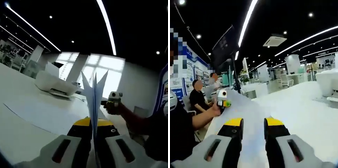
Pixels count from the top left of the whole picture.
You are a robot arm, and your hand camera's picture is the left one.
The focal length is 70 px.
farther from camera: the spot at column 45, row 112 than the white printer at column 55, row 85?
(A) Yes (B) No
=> (B) No
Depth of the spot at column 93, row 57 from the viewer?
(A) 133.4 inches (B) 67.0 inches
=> (A) 133.4 inches
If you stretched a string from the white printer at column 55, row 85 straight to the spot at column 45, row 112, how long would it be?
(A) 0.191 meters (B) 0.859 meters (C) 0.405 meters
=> (C) 0.405 meters
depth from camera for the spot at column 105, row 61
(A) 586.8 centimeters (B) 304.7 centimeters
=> (B) 304.7 centimeters
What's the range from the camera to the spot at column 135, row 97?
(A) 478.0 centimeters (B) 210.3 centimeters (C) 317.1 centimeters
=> (B) 210.3 centimeters
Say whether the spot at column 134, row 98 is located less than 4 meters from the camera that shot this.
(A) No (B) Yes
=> (B) Yes
